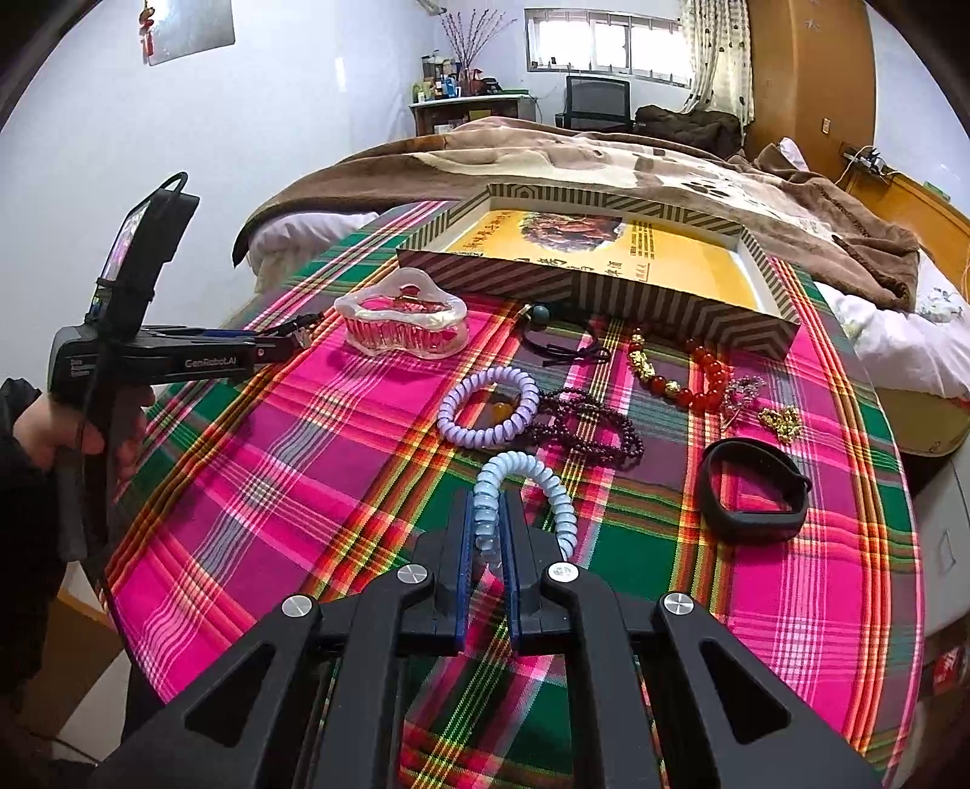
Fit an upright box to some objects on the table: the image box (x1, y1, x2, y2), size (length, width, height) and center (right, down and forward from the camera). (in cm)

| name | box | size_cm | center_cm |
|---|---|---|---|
| black fitness band | [695, 438, 812, 544] | [7.6, 5.3, 1.7] | [13.2, 4.6, 14.1] |
| purple coil hair tie | [436, 367, 540, 449] | [5.0, 4.7, 1.8] | [0.2, 0.7, 19.1] |

